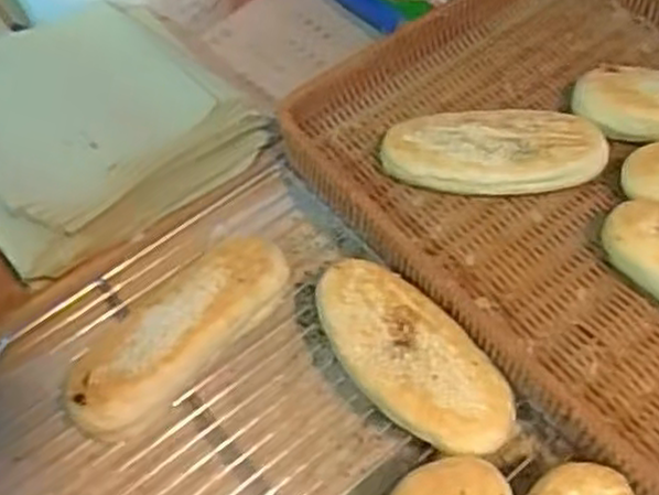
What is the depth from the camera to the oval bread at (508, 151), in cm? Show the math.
Opposite edges: (379, 151), (610, 151)
Real size parallel to the image plane ~ 15.8 cm
Apparent size = 610 - 379 = 231 px
Focal length ~ 840 px
Distance from the camera = focal length * real size / apparent size = 840 * 15.8 / 231 = 57.5 cm
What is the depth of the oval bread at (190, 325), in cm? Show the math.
Opposite edges: (77, 426), (273, 243)
Real size parallel to the image plane ~ 16.4 cm
Apparent size = sqrt((273 - 77)**2 + (426 - 243)**2) = 268 px
Distance from the camera = focal length * real size / apparent size = 840 * 16.4 / 268 = 51.4 cm
